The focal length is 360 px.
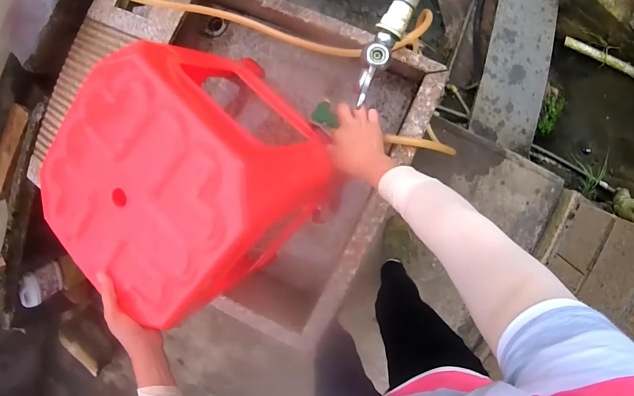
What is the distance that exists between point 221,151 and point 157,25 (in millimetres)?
476

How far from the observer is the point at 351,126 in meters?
0.544

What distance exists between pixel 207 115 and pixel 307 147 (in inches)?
8.82

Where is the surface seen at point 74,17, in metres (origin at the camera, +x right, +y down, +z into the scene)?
(-0.584, -0.400, 0.629)

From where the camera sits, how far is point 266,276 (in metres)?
0.868

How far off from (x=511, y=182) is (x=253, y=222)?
40.40 inches

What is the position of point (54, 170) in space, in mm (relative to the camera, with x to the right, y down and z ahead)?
(-345, -23, 382)

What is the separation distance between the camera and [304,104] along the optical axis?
2.617 feet

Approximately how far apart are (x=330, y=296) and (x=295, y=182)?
0.280 m

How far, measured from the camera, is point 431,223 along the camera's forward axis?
1.207 feet

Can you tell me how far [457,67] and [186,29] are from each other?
1.121 metres

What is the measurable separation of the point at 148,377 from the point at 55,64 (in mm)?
735

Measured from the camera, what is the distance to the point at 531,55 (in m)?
1.166

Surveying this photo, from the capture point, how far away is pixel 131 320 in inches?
15.42

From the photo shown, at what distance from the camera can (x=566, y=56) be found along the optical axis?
121.6 centimetres

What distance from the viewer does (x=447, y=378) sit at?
0.455 meters

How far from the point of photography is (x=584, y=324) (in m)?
0.188

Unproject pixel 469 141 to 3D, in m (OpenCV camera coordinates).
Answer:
(0.500, -0.176, 1.098)
